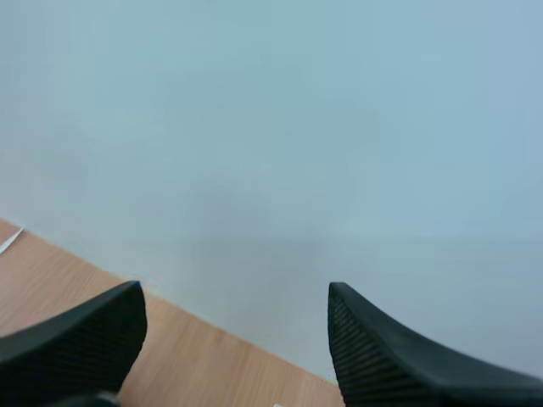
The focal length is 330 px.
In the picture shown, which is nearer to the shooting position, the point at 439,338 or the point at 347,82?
the point at 347,82

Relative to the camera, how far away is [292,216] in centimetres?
27.1

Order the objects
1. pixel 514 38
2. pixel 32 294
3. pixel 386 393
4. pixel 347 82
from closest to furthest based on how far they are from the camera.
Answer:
1. pixel 386 393
2. pixel 514 38
3. pixel 347 82
4. pixel 32 294

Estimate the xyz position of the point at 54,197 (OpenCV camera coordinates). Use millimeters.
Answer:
(-266, -12, 396)

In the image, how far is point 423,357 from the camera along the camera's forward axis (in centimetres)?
6.4

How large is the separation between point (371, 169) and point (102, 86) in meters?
0.21

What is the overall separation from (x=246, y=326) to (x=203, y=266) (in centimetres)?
12.4

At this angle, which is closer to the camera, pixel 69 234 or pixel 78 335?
pixel 78 335

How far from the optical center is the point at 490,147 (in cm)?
18.0

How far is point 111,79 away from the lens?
239 millimetres

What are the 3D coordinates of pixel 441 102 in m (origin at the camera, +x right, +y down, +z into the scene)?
(0.089, -0.056, 0.173)

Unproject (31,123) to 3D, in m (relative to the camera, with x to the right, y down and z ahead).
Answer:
(-0.230, -0.080, 0.310)

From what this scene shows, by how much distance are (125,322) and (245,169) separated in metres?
0.17

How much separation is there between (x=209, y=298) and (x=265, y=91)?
305mm

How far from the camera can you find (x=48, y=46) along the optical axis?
0.783 ft

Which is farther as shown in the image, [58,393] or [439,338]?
[439,338]

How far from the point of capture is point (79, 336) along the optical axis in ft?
0.26

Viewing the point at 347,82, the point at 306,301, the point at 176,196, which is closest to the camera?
the point at 347,82

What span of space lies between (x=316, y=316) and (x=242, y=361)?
163 mm

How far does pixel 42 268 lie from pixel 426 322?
50.5 cm

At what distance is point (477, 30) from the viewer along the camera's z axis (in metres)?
0.15

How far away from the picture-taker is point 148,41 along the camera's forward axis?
207 mm

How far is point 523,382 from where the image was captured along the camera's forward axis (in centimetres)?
5.2
